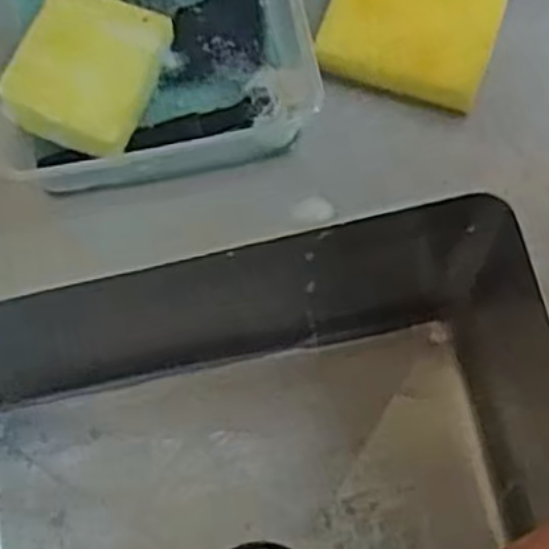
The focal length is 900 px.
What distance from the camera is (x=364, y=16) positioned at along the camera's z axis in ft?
1.83

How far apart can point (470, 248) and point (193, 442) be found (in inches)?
12.59

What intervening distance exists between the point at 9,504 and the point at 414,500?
0.35 m

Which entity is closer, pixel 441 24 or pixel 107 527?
pixel 441 24

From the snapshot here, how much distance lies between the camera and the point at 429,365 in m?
0.81

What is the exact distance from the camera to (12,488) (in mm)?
803

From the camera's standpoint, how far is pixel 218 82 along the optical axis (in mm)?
575

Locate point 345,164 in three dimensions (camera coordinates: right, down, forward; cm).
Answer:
(4.5, -6.9, 56.4)

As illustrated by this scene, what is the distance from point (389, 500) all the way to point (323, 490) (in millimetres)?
59

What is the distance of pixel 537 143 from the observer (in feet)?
1.86

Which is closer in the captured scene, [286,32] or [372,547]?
[286,32]

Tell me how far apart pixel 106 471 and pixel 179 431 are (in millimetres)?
72

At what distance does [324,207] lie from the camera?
1.826ft

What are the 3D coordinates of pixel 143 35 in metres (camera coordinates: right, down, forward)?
(-0.082, -0.150, 0.562)

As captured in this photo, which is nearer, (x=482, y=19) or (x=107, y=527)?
(x=482, y=19)

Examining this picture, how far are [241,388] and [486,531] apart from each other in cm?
24.8

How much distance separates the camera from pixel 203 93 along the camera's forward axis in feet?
1.88

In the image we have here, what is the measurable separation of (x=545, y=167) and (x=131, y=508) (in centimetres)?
47.1

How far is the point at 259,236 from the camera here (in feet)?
1.82

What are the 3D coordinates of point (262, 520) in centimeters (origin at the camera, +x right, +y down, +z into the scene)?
(-1.0, 21.6, 80.2)

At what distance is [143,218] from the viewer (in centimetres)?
55.5
